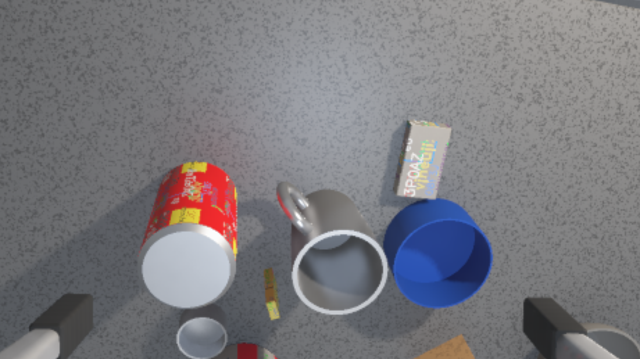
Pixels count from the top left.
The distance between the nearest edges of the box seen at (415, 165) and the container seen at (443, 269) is 0.2 inches.
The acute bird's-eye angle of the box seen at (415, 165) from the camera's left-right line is 81 degrees.
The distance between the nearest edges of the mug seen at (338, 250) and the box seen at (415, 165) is 1.3 inches.
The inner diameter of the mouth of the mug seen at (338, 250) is 2.6 inches.
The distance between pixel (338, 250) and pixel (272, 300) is 3.0 inches.
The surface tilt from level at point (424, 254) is 0 degrees.
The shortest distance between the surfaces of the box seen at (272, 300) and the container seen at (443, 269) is 4.0 inches.
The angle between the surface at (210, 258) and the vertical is 90 degrees.
